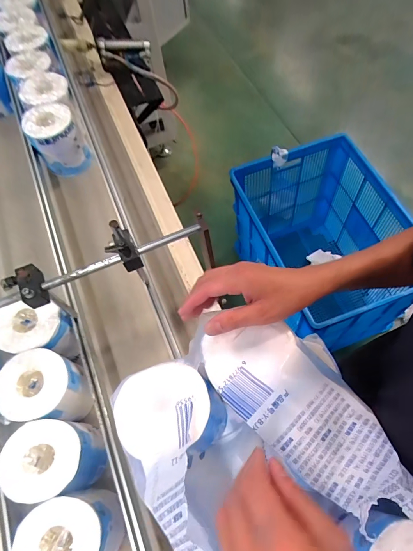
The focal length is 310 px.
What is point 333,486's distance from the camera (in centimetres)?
26.7

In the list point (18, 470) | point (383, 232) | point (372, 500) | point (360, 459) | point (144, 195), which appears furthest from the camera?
point (383, 232)

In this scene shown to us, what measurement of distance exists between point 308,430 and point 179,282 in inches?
18.20

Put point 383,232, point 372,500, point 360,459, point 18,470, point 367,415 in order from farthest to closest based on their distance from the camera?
point 383,232
point 18,470
point 367,415
point 360,459
point 372,500

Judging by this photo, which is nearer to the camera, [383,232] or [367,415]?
[367,415]

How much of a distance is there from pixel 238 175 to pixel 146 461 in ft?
4.812

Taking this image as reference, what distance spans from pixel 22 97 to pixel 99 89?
0.778 feet

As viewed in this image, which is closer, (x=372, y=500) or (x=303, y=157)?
(x=372, y=500)

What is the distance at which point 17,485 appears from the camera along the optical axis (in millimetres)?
411

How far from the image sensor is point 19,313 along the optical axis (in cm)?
55.9

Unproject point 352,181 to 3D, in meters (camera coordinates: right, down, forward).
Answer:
(0.820, -0.490, 1.772)

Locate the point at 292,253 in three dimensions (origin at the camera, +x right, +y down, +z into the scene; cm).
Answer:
(58.1, -12.1, 206.6)

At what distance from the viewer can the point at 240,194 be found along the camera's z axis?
1.551 metres

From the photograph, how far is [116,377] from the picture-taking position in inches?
23.56

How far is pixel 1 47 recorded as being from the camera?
1020mm

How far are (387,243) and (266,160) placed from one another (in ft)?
4.355

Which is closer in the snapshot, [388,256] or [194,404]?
[194,404]

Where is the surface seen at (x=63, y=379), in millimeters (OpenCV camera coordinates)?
(-220, 170, 492)

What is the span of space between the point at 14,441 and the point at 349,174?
188.0 centimetres

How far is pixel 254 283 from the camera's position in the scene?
0.338 meters

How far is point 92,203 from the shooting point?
0.813 m

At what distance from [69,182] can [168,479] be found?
79.2cm

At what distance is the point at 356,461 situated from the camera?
276mm
